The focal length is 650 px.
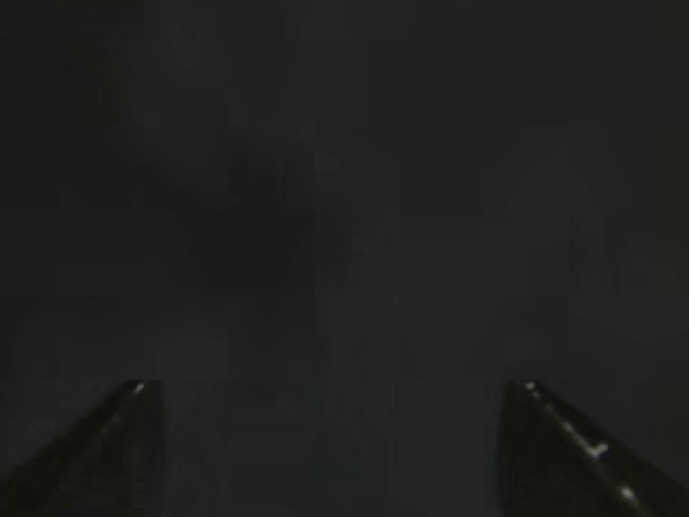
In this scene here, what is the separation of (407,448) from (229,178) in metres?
0.11

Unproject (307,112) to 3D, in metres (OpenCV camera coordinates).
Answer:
(-0.012, -0.050, 0.221)

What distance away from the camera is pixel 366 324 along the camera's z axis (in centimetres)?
22.6

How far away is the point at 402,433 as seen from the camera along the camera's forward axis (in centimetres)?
22.9

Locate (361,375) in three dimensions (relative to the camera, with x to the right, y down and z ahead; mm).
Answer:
(6, 40, 227)

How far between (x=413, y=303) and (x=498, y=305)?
0.03 metres

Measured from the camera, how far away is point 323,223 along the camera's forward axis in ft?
0.73

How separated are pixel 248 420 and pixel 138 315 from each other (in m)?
0.05

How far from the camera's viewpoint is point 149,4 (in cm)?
21.7

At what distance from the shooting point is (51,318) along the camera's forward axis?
0.720ft

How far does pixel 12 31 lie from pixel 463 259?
0.17 metres

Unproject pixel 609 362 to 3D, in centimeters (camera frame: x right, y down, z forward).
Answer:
(9.1, 3.6, 23.1)

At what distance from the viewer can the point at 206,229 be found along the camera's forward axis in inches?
8.69

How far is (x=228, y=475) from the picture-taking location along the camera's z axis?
0.742ft

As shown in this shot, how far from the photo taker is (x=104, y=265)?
22.0cm

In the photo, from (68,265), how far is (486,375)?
14.8cm

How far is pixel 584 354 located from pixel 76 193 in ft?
0.60

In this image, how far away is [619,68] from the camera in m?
0.23
